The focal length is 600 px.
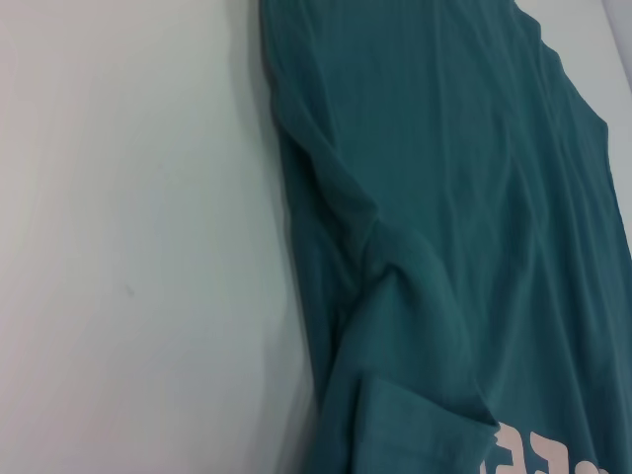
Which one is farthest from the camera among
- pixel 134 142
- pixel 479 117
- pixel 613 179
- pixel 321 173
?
pixel 613 179

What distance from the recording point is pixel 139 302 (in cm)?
18.1

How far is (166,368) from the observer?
0.589 feet

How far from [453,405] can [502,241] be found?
14.6cm

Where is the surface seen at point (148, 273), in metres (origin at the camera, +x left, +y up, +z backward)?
(0.050, -0.010, -0.186)

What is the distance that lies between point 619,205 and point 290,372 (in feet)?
1.819

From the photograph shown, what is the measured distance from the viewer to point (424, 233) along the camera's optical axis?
0.311 metres

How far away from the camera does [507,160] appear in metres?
0.431

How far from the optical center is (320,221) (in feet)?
0.789

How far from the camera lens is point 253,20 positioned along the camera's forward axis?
0.901 ft

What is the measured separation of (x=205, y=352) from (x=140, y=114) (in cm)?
8.4

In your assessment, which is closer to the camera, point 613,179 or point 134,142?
point 134,142

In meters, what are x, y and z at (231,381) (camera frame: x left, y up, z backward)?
(0.025, -0.046, -0.195)

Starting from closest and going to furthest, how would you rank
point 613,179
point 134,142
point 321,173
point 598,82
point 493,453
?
point 134,142, point 321,173, point 493,453, point 613,179, point 598,82

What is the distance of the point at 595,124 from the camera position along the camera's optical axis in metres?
0.662

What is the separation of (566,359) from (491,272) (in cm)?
6.8

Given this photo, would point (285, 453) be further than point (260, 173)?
No

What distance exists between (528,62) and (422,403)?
0.415m

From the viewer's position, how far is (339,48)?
30.6cm

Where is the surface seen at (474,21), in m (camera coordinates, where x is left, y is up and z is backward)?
(-0.132, 0.177, -0.487)

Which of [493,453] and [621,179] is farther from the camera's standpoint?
[621,179]

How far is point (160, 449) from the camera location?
6.68 inches

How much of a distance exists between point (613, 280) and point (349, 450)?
392 mm
